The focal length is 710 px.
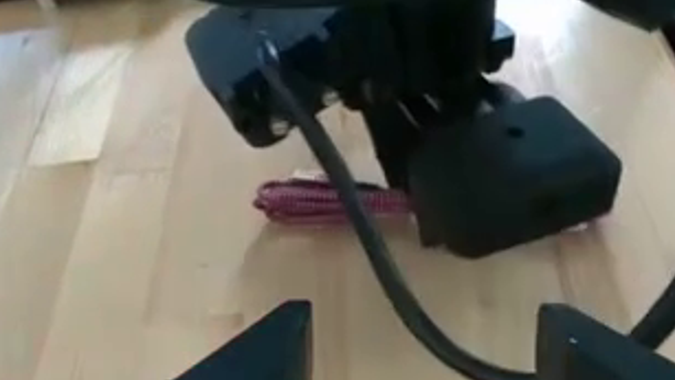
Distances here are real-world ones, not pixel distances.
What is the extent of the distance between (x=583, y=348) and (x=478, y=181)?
0.145 metres

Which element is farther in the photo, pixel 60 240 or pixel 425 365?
pixel 60 240

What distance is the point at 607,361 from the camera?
0.081 meters

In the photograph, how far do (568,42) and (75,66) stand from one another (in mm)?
320

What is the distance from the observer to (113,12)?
1.729 ft

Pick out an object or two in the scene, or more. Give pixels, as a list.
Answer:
- cable (315, 203)

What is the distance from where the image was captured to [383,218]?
13.91 inches

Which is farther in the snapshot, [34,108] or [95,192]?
[34,108]

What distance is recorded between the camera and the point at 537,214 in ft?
0.718

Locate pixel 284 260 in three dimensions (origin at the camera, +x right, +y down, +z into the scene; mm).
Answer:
(-25, 34, 345)

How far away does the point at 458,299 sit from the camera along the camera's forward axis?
0.315 metres

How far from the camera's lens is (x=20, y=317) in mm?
346

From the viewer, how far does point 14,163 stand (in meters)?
0.427

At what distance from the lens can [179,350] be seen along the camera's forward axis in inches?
12.55

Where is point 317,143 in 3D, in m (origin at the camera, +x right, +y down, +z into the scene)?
(-0.007, -0.016, 0.253)

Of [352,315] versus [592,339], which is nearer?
[592,339]

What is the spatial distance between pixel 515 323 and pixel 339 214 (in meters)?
0.098

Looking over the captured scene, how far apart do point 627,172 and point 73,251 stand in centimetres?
28.4
